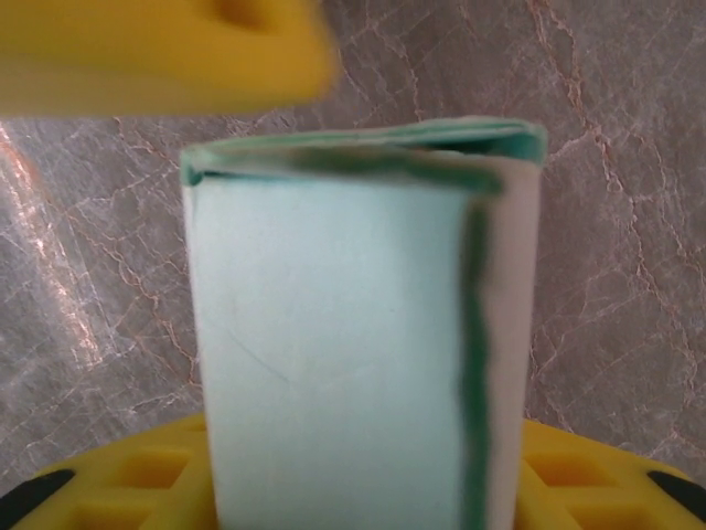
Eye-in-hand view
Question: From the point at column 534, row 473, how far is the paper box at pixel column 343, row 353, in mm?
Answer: Straight line: 37 mm.

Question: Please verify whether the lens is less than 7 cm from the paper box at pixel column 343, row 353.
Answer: Yes.

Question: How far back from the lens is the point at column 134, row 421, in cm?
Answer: Its depth is about 15.5 cm.

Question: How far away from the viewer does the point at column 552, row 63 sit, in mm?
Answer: The depth is 150 mm.

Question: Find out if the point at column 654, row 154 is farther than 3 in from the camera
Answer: Yes.

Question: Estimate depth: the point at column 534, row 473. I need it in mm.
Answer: Roughly 63 mm.

